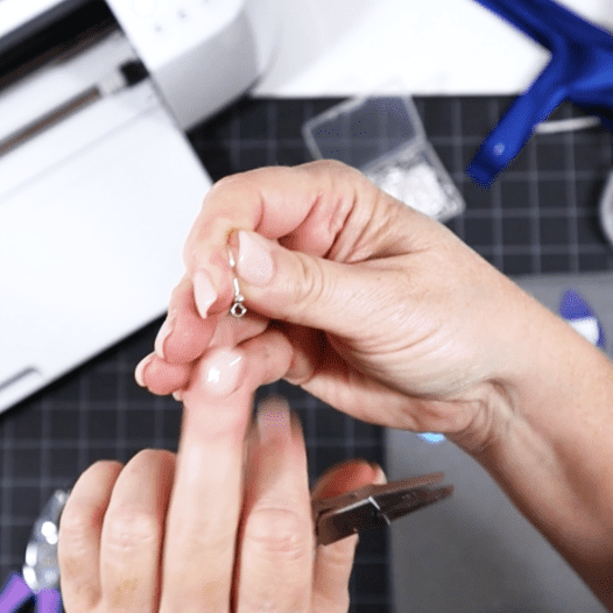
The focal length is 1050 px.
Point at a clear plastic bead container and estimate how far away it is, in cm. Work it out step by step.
Pixel: (387, 150)
Opposite edges: (328, 111), (463, 204)
Apparent size = sqrt((463 - 328)^2 + (204 - 111)^2) = 164 px
Real size: about 11.1 cm
Distance from the camera = focal length * real size / apparent size = 1050 * 11.1 / 164 = 71.1 cm
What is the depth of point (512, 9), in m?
0.683
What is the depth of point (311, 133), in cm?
70.5
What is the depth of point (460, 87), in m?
0.705
